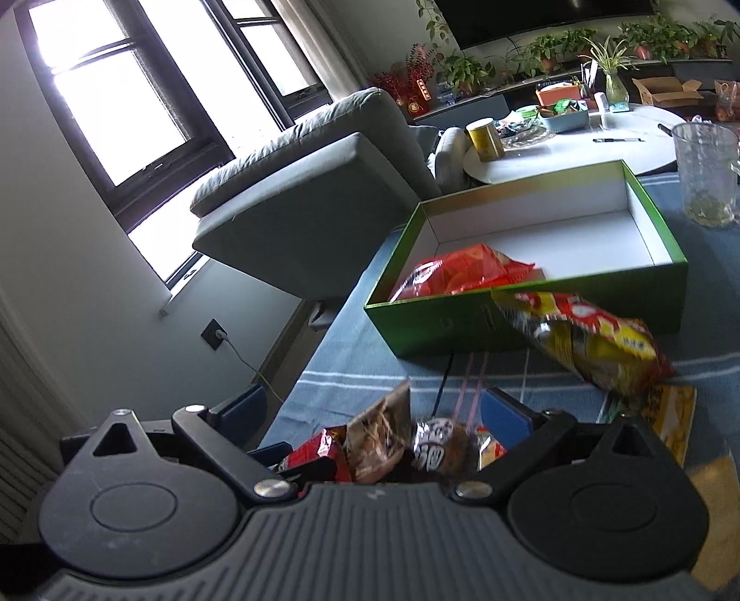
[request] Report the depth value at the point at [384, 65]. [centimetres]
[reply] I'd estimate 202.1 centimetres.
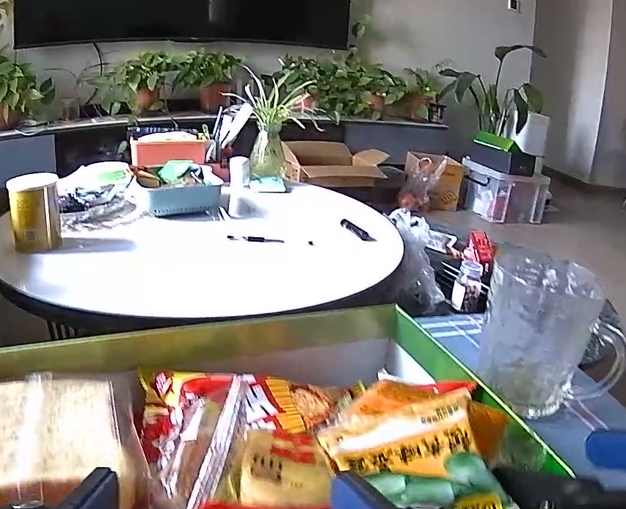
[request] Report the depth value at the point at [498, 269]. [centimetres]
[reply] I'd estimate 35.0 centimetres.
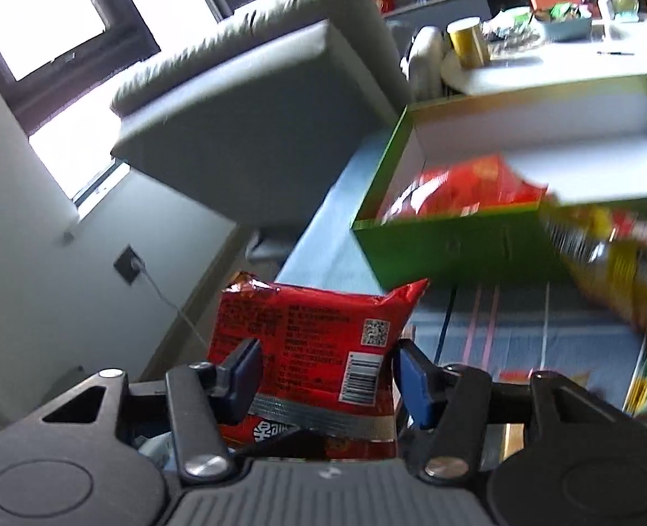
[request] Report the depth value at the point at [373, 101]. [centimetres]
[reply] I'd estimate 60.3 centimetres.
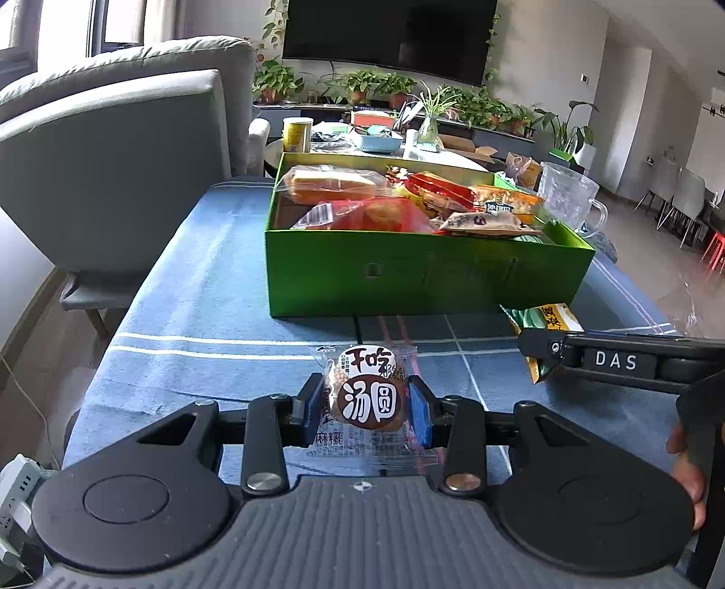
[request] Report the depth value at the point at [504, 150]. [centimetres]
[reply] I'd estimate 239.6 centimetres.
